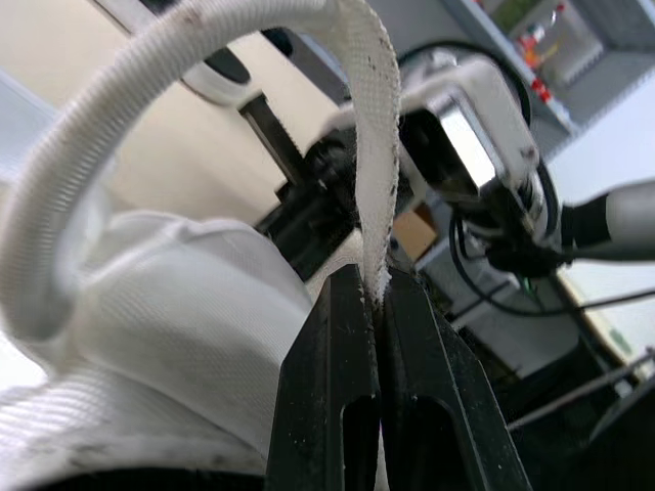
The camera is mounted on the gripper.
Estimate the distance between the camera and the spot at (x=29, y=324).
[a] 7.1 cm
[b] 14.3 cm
[a]
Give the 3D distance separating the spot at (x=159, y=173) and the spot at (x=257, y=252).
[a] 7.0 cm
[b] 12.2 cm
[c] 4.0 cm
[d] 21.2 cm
[b]
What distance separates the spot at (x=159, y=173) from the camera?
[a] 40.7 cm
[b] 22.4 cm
[b]
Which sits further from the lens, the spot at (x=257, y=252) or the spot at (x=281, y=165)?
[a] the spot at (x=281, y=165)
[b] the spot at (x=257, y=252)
[a]
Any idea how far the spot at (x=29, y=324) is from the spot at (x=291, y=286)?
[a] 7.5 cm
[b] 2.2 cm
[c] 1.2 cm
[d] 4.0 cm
[a]
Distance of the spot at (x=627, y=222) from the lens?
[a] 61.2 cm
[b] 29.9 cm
[b]
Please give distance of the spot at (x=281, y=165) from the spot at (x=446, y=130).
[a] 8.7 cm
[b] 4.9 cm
[a]
